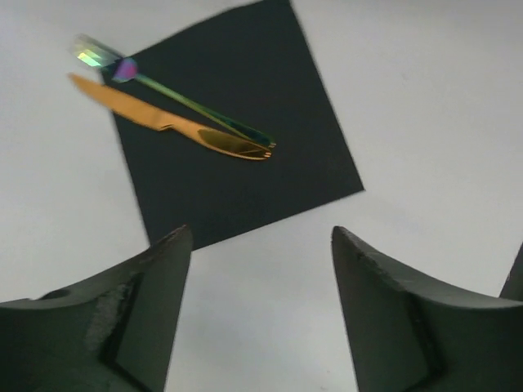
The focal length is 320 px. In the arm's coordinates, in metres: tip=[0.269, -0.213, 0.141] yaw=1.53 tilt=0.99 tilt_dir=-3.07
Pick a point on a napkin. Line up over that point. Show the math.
Napkin: at (254, 84)
Going straight down, the gripper lands at: (286, 233)
Offset right in the image ≈ -0.028 m
Offset up in the image ≈ 0.136 m
Image right, in the arm's axes = (cos(yaw), sin(yaw)) = (cos(1.53), sin(1.53)) = (0.041, 0.999)
Image up, in the arm's axes = (-sin(yaw), cos(yaw)) = (-0.999, 0.041)
Move = offset right × image right + offset up × image up = -0.028 × (0.041, 0.999) + 0.136 × (-0.999, 0.041) = (-0.137, -0.022) m
Goal = tip + move = (0.269, -0.213) + (-0.137, -0.022) = (0.132, -0.235) m
Distance to move = √((-0.137)² + (-0.022)²) = 0.139 m
Lined up before moving (within 0.02 m)? 0.139 ≥ 0.02, so no
